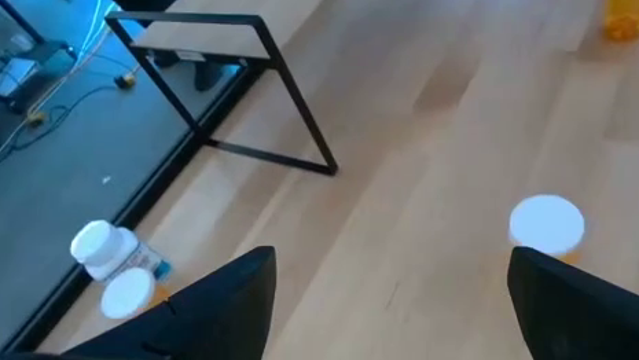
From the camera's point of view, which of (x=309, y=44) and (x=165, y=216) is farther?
(x=309, y=44)

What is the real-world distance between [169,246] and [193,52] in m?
0.204

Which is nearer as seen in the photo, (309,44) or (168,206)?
(168,206)

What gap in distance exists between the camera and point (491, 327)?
31.2cm

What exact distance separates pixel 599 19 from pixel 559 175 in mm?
220

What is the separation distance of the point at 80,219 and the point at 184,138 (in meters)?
1.716

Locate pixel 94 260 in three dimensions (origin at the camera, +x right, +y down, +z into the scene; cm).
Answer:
(-19.6, 7.1, 39.8)

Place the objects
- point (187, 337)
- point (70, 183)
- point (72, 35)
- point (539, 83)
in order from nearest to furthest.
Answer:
point (187, 337), point (539, 83), point (70, 183), point (72, 35)

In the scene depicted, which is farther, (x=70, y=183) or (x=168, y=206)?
(x=70, y=183)

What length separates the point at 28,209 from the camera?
7.276 ft

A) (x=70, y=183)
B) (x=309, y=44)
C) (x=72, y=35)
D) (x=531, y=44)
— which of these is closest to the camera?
(x=531, y=44)

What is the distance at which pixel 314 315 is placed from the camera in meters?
0.371

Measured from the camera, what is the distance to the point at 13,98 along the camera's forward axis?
3.006m

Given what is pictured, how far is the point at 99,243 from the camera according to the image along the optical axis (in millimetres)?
397

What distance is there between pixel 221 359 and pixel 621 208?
36.0 centimetres

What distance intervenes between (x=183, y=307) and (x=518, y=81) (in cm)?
46.1

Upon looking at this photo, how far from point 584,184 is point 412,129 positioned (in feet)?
0.568

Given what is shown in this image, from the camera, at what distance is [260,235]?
1.471 feet

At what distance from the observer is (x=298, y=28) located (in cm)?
37.4

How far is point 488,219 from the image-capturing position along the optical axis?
36.8 centimetres

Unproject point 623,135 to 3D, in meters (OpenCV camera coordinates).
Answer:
(0.265, -0.039, 0.370)

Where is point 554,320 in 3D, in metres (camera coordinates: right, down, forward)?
(0.045, 0.027, 0.081)

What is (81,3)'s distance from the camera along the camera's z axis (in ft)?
12.265
